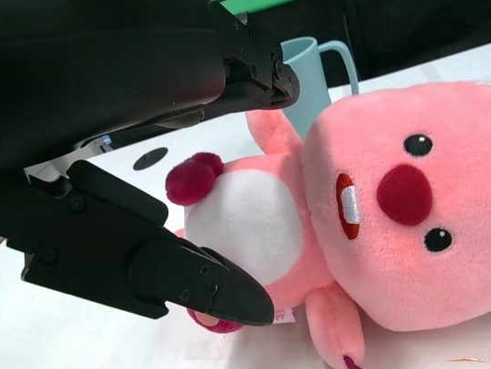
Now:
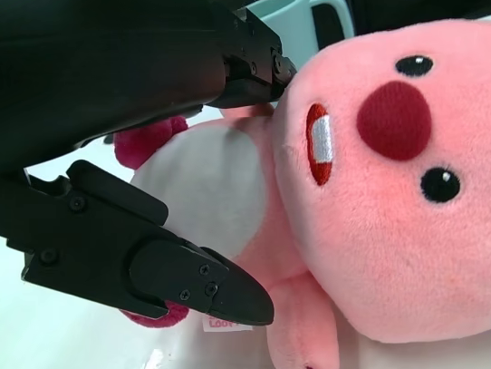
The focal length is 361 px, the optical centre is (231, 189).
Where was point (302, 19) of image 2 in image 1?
[313, 64]
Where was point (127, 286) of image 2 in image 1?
on the gripper
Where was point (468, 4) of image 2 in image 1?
[456, 33]
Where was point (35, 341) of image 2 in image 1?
[106, 336]
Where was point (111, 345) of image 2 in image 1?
[174, 334]
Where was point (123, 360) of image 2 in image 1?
[186, 344]
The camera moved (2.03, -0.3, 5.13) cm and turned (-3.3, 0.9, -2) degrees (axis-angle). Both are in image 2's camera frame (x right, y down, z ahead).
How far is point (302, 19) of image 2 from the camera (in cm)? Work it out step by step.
Match in image 1: (313, 64)
Lens distortion: small
Without the rotation = (313, 64) rotated by (3.3, -0.9, 2) degrees = (314, 44)
Shift in y = 44 − 19 = 25 px
Pixels from centre = 44 − 189 = -145 px
Depth = (focal length × move down − pixels from centre × move ahead) ÷ shift = (361 × (-0.3) − (-145) × 5.13) ÷ 25 = (-108.3 − (-743.85)) ÷ 25 = 635.55 ÷ 25 = 25.4 cm
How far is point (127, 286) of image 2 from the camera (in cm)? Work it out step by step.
Match in image 1: it moves with the camera, so can't triangulate
Depth by eye ≈ 9.2 cm
